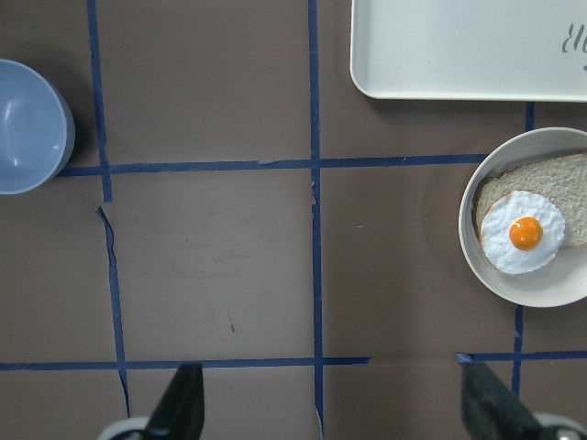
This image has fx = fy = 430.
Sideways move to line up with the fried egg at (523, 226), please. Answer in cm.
right by 23 cm
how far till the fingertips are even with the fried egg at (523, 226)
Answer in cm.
30 cm
